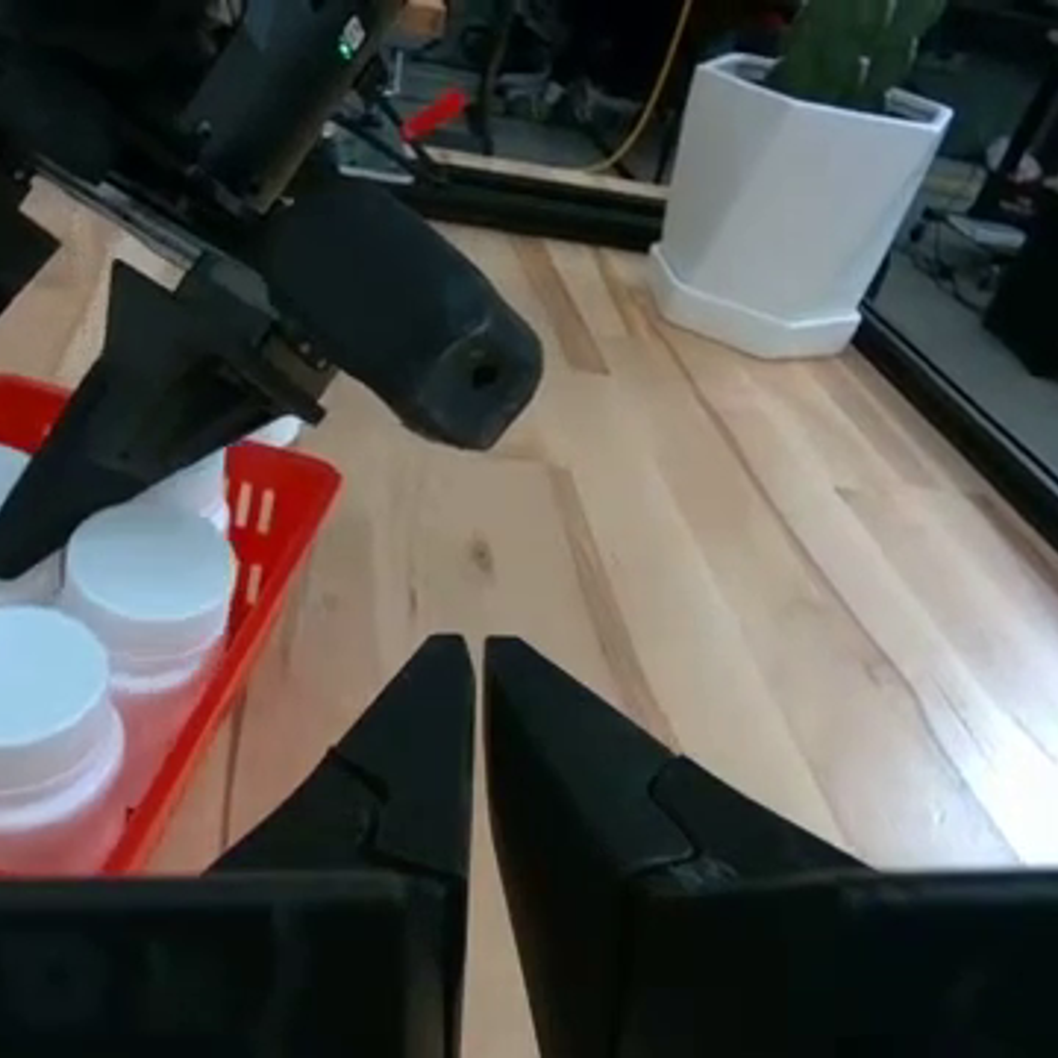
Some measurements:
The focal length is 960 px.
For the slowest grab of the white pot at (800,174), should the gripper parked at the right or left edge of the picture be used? Left.
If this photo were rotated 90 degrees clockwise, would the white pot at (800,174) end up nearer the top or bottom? Bottom.
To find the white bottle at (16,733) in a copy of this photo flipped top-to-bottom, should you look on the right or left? Left.
